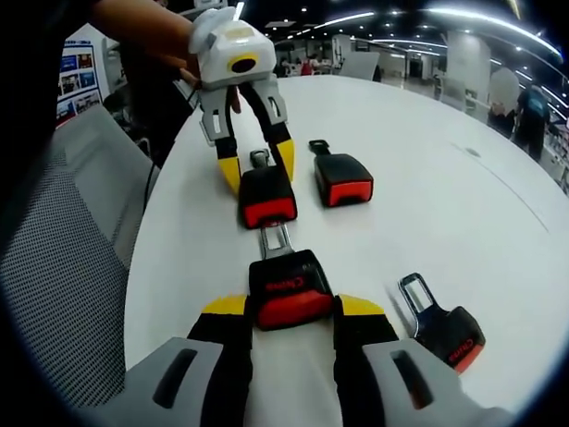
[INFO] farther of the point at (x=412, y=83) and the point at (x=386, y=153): the point at (x=412, y=83)
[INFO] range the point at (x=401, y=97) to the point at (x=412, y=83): 5.090 metres
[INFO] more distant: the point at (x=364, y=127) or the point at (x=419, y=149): the point at (x=364, y=127)
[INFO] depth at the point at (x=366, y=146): 0.290 metres
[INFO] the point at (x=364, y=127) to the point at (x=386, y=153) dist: 0.126 metres
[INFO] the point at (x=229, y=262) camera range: 0.163 metres
